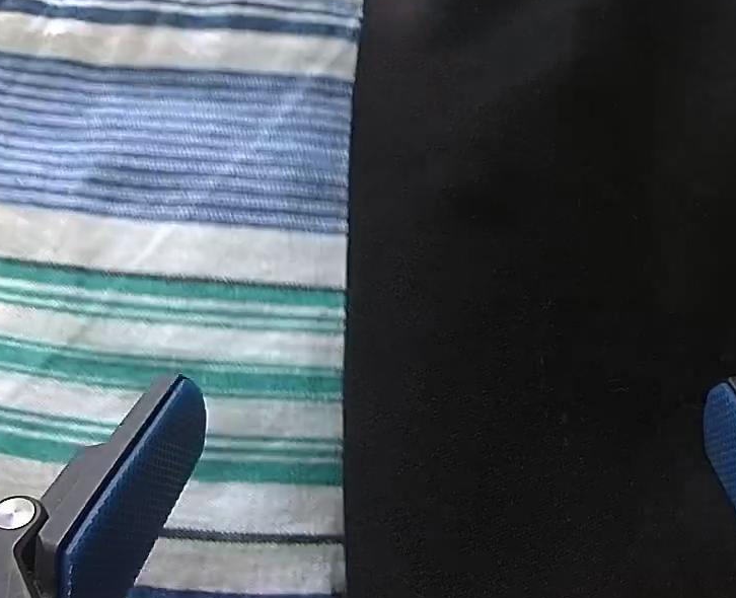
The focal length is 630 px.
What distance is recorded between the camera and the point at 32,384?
0.446 feet

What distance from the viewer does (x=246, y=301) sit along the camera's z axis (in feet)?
0.51

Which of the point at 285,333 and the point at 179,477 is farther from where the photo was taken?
the point at 285,333

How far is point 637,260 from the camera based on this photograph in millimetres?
145

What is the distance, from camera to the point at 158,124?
6.58 inches

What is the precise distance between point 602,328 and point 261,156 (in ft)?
0.33

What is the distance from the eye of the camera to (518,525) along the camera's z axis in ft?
0.42

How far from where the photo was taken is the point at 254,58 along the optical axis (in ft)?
0.59

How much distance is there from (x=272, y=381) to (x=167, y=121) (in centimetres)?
8.0

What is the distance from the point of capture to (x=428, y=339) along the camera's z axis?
0.442 feet

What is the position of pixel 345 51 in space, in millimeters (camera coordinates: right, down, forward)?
(-8, -77, 186)

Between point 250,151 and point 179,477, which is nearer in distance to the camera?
point 179,477

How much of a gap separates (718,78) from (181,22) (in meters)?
0.17

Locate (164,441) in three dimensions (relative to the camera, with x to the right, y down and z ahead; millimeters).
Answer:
(-35, 25, 102)

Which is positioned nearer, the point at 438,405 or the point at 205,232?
the point at 438,405

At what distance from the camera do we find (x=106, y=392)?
140 millimetres

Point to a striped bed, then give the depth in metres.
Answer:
[3, 100], 0.159 metres

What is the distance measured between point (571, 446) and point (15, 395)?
13.1cm
